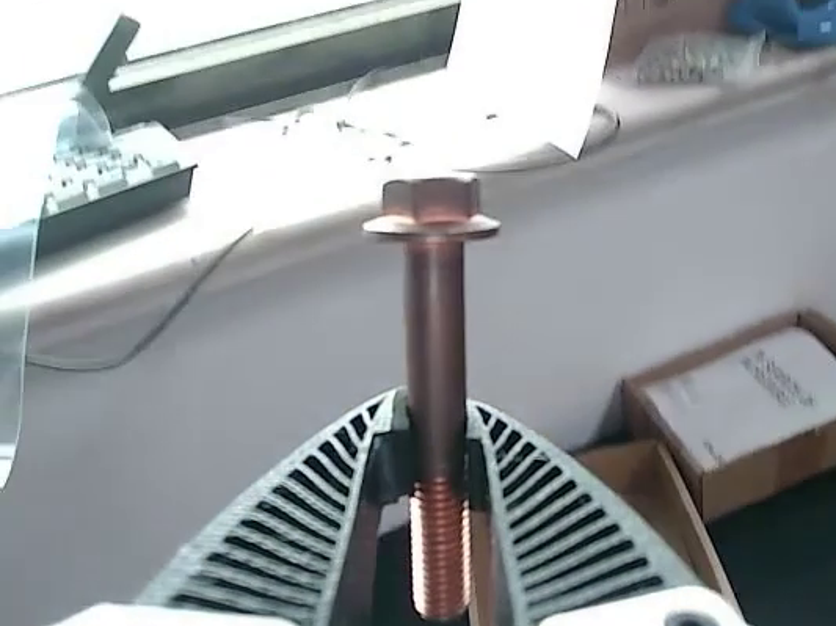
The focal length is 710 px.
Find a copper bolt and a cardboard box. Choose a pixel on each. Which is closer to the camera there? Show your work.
Copper bolt: pixel (430, 214), depth ≈ 11.5 cm
Cardboard box: pixel (744, 480), depth ≈ 51.0 cm
Compare the depths: 11.5 < 51.0
Closer to the camera: copper bolt
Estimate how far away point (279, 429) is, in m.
0.46
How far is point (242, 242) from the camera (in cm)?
36.3
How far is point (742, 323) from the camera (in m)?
0.60
